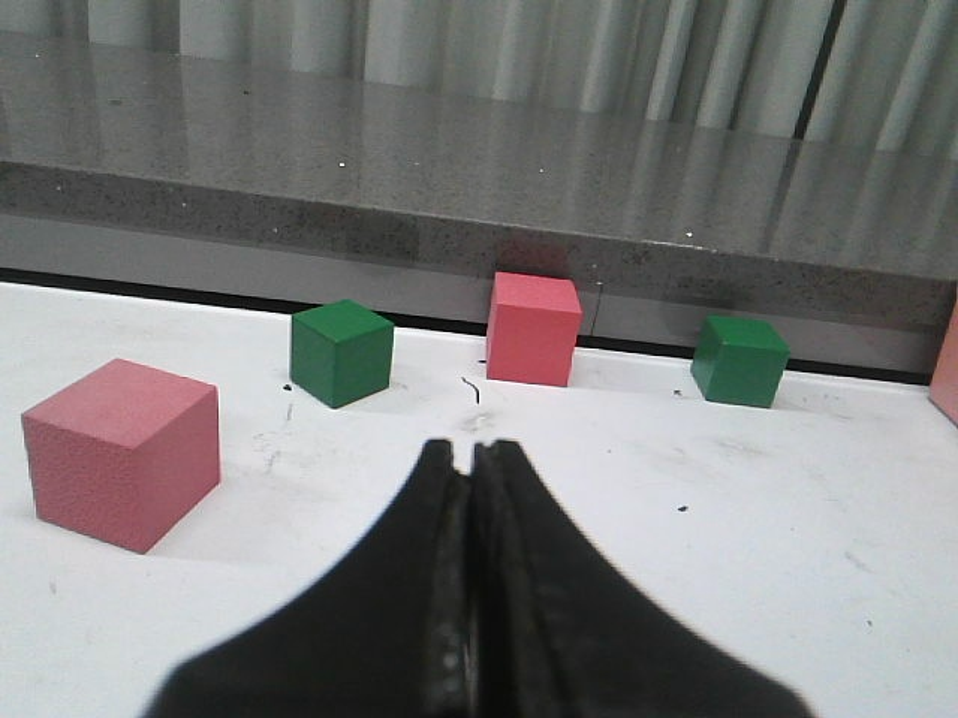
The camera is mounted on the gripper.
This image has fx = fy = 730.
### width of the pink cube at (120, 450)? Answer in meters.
I'd estimate 0.094 m.

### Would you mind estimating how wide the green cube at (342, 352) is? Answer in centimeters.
Around 6.5 cm, I'd say.

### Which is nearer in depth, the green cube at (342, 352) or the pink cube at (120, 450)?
The pink cube is nearer.

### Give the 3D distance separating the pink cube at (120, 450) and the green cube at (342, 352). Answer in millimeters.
I'd say 157 mm.

